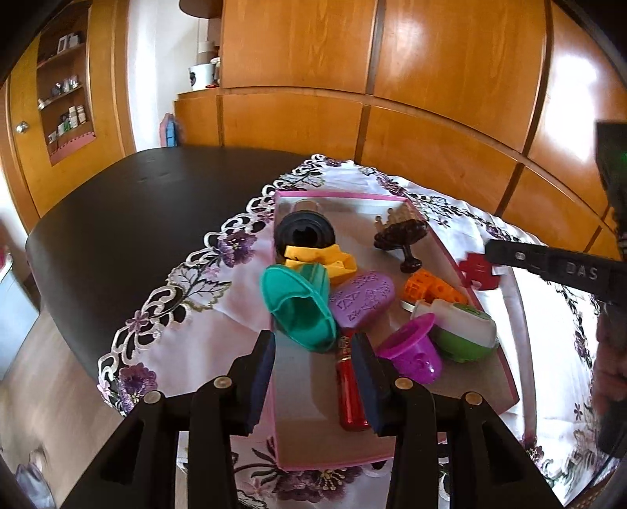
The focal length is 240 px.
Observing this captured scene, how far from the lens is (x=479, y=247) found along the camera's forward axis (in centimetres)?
31.7

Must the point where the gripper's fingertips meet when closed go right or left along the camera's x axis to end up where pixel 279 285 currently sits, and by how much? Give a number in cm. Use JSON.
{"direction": "left", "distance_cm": 2.1}

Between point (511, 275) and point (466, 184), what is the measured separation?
0.279m

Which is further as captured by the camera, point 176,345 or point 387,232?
point 387,232

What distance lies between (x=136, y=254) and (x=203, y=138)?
1.727ft

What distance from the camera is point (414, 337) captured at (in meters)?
0.143

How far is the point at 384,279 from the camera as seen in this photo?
0.676ft

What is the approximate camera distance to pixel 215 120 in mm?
537

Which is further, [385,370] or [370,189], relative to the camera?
[370,189]

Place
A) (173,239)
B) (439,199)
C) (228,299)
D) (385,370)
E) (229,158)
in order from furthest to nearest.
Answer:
(229,158) → (439,199) → (173,239) → (228,299) → (385,370)

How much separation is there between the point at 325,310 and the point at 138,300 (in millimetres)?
194

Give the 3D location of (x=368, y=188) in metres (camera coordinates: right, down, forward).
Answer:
(0.098, -0.148, 0.392)

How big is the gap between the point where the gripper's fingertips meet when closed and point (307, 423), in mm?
69

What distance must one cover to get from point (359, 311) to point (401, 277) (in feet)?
0.299

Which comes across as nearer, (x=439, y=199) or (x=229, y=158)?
(x=439, y=199)

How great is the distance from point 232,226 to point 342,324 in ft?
0.656

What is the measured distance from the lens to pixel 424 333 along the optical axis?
0.139m

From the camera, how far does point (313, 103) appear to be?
452 mm

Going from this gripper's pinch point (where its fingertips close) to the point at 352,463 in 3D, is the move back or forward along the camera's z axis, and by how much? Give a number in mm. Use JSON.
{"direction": "back", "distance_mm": 29}

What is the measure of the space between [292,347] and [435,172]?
505 mm

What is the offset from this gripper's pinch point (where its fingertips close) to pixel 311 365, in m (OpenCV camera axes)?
(0.000, 0.035, 0.044)

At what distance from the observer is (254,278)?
234 millimetres

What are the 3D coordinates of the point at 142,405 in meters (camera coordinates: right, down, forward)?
(-0.053, 0.041, 0.053)

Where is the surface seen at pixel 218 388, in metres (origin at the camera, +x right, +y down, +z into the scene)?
(-0.030, 0.037, 0.066)

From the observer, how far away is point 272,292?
16.2 cm

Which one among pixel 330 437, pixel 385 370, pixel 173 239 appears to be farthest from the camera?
pixel 173 239

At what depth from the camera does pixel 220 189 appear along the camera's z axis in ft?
1.226
